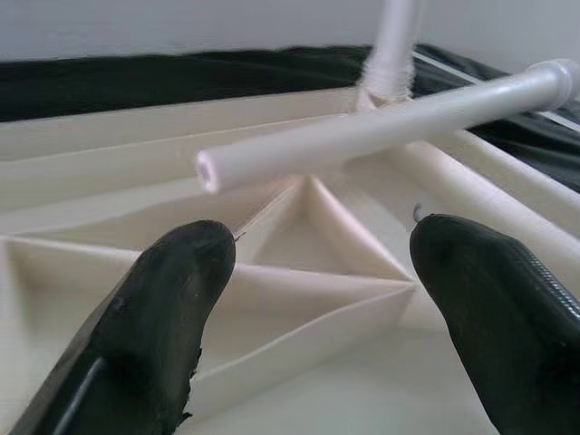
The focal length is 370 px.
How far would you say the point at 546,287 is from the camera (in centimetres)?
6.2

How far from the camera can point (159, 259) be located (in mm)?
71

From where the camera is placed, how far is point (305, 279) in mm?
166

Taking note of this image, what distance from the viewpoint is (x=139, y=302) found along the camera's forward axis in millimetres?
61

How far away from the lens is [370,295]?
173 mm

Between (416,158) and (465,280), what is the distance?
20.8 cm

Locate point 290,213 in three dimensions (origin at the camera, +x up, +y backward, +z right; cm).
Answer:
(0.3, -22.1, -0.3)

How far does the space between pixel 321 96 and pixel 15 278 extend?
23.1cm

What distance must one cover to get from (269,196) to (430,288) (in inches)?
5.94

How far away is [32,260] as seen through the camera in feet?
0.534

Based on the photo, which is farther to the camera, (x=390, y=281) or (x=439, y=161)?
(x=439, y=161)

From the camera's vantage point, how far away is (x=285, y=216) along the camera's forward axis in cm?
21.8

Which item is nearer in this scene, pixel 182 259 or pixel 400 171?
pixel 182 259

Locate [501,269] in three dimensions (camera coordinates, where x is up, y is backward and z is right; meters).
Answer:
(-0.009, -0.068, 0.038)

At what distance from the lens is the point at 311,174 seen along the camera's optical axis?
250 mm

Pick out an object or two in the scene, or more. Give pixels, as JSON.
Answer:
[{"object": "loose leg", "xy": [211, 169]}]

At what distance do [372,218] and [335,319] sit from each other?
0.303 feet

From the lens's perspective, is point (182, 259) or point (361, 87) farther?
point (361, 87)
